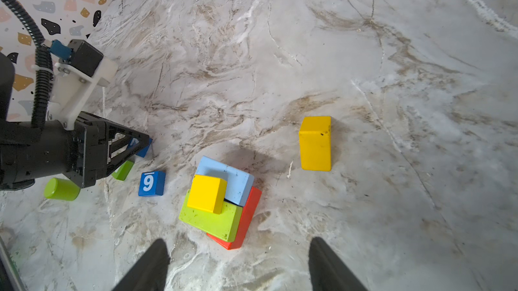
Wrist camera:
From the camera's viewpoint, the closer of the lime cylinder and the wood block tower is the wood block tower.
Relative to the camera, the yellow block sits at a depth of 217 millimeters.
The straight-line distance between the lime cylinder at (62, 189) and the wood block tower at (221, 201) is 298 millimeters.
